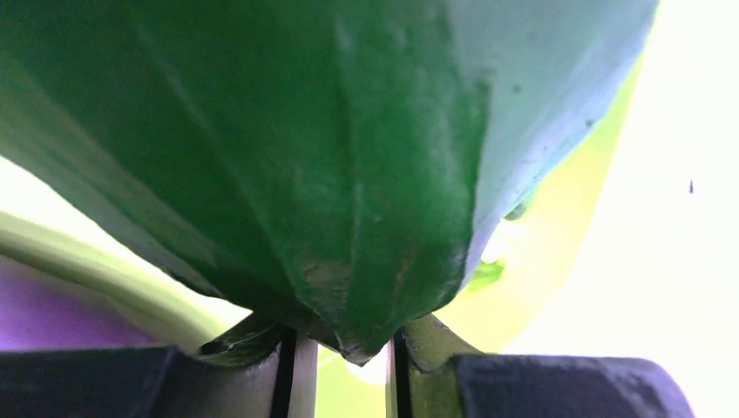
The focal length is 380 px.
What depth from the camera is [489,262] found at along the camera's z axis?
0.27m

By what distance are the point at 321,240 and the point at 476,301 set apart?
0.748ft

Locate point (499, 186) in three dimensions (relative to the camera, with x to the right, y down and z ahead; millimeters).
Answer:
(23, -4, 69)

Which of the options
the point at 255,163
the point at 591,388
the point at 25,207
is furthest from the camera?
the point at 25,207

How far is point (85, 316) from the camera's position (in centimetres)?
15.1

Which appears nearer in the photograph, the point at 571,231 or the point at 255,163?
the point at 255,163

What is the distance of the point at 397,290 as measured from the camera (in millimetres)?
76

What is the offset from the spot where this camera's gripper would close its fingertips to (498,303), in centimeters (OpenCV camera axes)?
(9.5, 4.1, 11.7)

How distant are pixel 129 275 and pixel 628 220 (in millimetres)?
549

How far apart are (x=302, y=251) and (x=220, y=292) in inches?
0.89

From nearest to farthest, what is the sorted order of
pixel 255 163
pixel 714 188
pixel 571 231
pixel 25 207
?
pixel 255 163 → pixel 25 207 → pixel 571 231 → pixel 714 188

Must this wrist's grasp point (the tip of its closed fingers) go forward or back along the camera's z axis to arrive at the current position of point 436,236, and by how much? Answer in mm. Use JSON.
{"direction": "back", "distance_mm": 79}

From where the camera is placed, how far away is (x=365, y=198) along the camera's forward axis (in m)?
0.06

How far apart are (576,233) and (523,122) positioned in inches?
7.36

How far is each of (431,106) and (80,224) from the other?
143 millimetres

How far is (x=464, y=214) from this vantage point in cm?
6.9

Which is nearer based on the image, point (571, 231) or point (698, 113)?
point (571, 231)

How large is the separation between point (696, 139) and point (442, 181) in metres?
0.53

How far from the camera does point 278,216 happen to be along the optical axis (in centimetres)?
6.3

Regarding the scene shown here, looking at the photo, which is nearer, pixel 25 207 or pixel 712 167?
pixel 25 207

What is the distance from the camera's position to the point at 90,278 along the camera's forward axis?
0.481 ft

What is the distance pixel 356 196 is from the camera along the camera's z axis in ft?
0.20

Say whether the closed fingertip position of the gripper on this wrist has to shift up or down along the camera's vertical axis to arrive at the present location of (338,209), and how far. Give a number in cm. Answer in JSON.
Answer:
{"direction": "up", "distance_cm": 2.5}

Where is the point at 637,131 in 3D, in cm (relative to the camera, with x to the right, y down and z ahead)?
(24.5, -7.4, 34.7)

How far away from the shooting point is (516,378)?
31 millimetres

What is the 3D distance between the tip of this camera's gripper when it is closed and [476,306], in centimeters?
15.1

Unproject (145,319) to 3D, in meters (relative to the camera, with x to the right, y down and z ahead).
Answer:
(-0.104, 0.049, 0.169)
